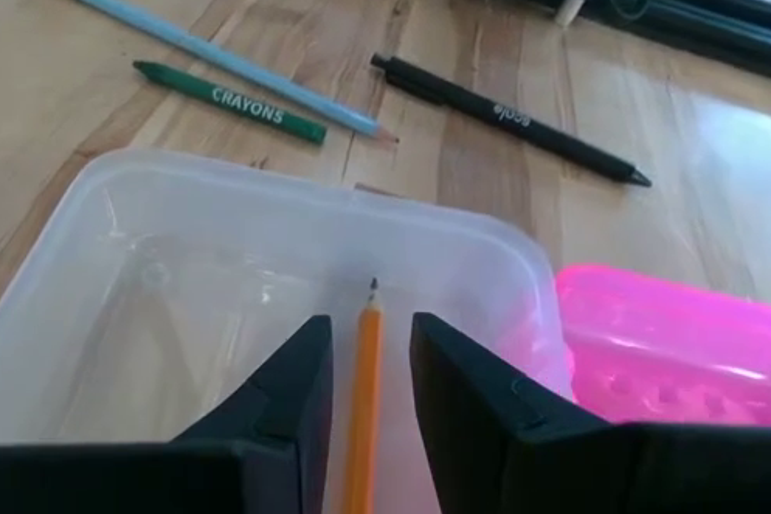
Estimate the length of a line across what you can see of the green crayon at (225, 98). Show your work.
Real size ≈ 8.7 cm
Opposite edges: (133, 63), (325, 136)
Size in pixels = √((325 − 133)² + (136 − 63)²) = 205 px
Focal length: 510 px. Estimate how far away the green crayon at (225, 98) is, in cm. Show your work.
Distance from the camera = focal length × real size / size in pixels = 510 × 8.7 / 205 = 21.6 cm
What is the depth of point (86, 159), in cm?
18.3
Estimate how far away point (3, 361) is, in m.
0.111
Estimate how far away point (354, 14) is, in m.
0.280
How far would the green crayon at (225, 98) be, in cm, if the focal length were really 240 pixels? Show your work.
Distance from the camera = focal length × real size / size in pixels = 240 × 8.7 / 205 = 10.2 cm
